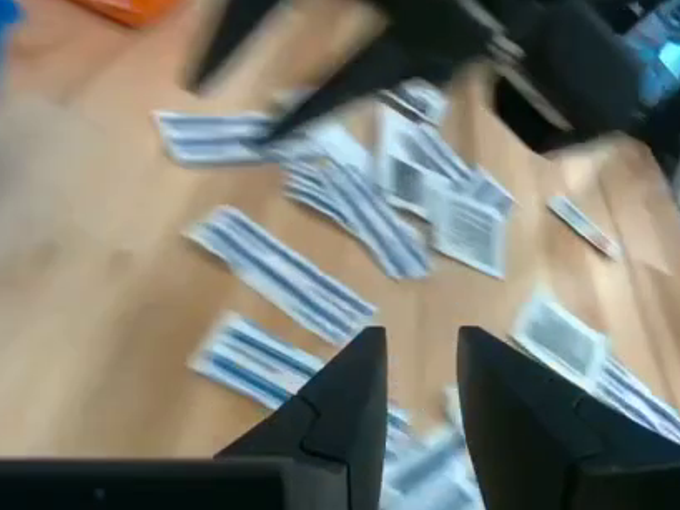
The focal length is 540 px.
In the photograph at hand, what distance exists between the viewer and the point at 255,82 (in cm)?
35.1

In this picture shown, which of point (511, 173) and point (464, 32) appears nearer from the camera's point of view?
point (464, 32)

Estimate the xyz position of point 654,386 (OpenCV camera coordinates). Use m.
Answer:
(0.188, 0.078, 0.307)

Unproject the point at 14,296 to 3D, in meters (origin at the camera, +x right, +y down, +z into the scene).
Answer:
(-0.118, 0.015, 0.202)

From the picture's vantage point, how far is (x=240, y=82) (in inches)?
13.54

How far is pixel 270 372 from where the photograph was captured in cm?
22.0

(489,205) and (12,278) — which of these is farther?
(489,205)

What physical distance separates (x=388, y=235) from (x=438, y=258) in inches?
1.30

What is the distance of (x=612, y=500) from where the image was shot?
0.048 m

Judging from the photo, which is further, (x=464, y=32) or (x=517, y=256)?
(x=517, y=256)

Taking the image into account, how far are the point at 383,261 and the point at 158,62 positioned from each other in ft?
0.587

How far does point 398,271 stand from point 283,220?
6.6 centimetres

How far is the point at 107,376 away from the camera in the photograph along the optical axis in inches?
7.68

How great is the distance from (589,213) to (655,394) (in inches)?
6.34

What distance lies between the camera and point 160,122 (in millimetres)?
292

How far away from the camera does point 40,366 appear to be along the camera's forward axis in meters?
0.189

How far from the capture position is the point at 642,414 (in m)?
0.283

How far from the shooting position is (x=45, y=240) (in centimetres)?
22.1

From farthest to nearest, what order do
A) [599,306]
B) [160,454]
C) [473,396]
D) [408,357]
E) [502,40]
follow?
[599,306], [408,357], [160,454], [502,40], [473,396]

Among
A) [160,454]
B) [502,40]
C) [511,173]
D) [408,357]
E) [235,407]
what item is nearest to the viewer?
[502,40]

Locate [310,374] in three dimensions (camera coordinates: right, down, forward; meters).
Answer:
(-0.012, 0.050, 0.226)

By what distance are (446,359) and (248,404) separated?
101 millimetres

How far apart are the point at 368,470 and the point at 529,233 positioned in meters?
0.324
